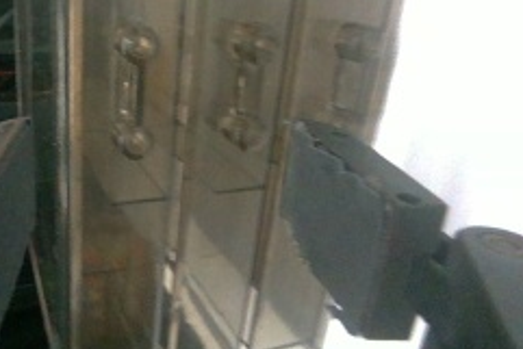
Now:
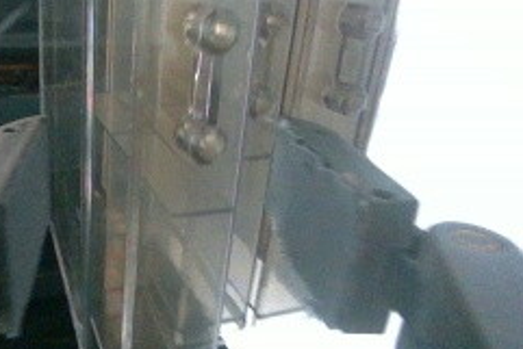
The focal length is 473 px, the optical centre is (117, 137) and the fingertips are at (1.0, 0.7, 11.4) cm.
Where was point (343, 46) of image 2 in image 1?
[340, 69]
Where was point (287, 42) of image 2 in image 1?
[279, 65]
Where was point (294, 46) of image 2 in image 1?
[286, 69]
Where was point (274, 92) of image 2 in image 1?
[266, 119]
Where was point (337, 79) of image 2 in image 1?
[333, 104]
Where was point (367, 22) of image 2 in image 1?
[365, 44]
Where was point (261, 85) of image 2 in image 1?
[253, 115]
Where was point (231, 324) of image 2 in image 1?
out of view
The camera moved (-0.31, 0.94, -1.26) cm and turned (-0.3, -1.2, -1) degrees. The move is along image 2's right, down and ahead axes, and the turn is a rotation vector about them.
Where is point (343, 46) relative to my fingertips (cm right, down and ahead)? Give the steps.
In image 1: (340, 69)
Lens distortion: small
Corrected for the turn = (340, 69) rotated by (0.3, 1.2, 1) degrees = (354, 70)
Parallax in y = 70 - 46 = 24 px
Pixels from centre = 70 - 137 = -67 px
Depth = (focal length · move down - pixels from centre · move ahead) / parallax = (473 · 0.94 - (-67) · (-1.26)) / 24 = (444.62 - 84.42) / 24 = 360.2 / 24 = 15.0 cm
Right of the camera = (x - centre x) · depth / focal length = (343 - 117) · 15.0 / 473 = 7.2 cm
Down from the camera = (y - centre y) · depth / focal length = (46 - 137) · 15.0 / 473 = -2.9 cm
From the fingertips = (right, down, depth) - fingertips = (7.2, -2.9, 15.0) - (1.0, 0.7, 11.4) = (6.2, -3.6, 3.6) cm
Between the fingers? no
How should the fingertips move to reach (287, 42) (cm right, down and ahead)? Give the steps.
In image 1: (279, 65)
Lens distortion: small
Corrected for the turn = (279, 65) rotated by (0.3, 1.2, 1) degrees = (292, 65)
Parallax in y = 65 - 42 = 23 px
Pixels from centre = 65 - 137 = -72 px
Depth = (focal length · move down - pixels from centre · move ahead) / parallax = (473 · 0.94 - (-72) · (-1.26)) / 23 = (444.62 - 90.72) / 23 = 353.9 / 23 = 15.4 cm
Right of the camera = (x - centre x) · depth / focal length = (287 - 117) · 15.4 / 473 = 5.5 cm
Down from the camera = (y - centre y) · depth / focal length = (42 - 137) · 15.4 / 473 = -3.1 cm
From the fingertips = (right, down, depth) - fingertips = (5.5, -3.1, 15.4) - (1.0, 0.7, 11.4) = (4.5, -3.8, 4.0) cm
Between the fingers? no
